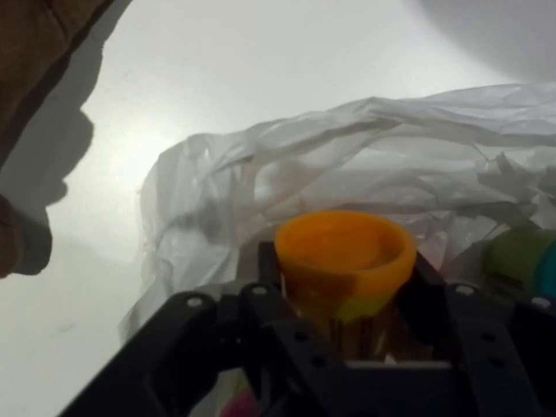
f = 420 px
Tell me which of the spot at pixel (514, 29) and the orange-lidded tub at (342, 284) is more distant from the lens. That would be the spot at pixel (514, 29).
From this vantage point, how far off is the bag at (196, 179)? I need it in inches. The camera is 7.8 in from the bag at (196, 179).
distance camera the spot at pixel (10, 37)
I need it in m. The spot at pixel (10, 37) sits about 0.160 m away.
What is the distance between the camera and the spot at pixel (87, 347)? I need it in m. Looks like 0.222 m.
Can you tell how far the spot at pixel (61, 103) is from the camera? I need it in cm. I'd say 21.3 cm.
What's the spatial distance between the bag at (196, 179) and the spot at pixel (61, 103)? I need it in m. 0.084 m
